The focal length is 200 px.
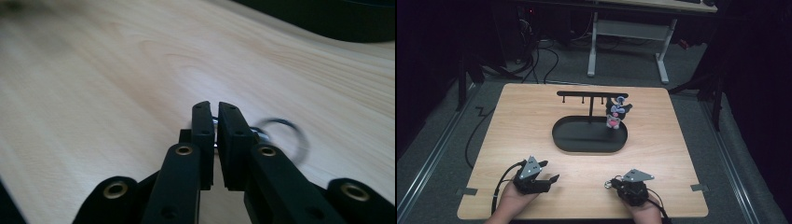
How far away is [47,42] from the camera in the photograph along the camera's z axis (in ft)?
0.627

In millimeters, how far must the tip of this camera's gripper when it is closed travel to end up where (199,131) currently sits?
34

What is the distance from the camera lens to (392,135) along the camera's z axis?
11.9cm

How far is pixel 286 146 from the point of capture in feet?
0.398

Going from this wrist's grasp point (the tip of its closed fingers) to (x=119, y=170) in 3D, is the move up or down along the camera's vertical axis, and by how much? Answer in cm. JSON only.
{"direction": "down", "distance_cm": 2.9}

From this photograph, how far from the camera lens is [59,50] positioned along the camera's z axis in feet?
0.603

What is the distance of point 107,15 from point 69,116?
11.6 cm

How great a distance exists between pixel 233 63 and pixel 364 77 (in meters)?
0.092

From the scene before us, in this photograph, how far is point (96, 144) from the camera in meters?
0.132

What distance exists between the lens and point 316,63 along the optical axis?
0.150 m

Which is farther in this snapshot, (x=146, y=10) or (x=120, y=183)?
(x=146, y=10)

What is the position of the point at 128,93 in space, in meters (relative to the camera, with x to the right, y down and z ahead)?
(-0.051, -0.013, 0.151)

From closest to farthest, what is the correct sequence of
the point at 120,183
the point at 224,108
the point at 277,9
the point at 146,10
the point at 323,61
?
the point at 120,183 < the point at 224,108 < the point at 323,61 < the point at 277,9 < the point at 146,10

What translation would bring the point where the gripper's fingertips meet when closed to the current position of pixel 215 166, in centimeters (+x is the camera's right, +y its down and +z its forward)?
(0.0, 2.0, -1.2)

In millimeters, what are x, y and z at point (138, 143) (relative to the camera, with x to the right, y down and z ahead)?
(-38, 20, 130)

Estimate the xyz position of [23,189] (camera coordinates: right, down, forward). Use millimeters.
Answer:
(-105, 47, 121)

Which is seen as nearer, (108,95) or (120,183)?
(120,183)

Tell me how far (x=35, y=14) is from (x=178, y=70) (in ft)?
0.604

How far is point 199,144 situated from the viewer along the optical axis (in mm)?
77

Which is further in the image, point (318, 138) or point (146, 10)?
point (146, 10)

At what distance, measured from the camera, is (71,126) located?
5.56 inches

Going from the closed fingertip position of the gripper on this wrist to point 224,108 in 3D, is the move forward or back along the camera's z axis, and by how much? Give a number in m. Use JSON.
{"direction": "back", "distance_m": 0.017}

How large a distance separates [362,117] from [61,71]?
0.742 ft

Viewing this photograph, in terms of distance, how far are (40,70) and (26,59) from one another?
0.081 ft

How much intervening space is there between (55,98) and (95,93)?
0.032 meters

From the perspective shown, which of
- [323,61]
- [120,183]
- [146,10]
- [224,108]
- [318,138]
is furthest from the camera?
[146,10]

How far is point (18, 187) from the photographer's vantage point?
4.81 inches
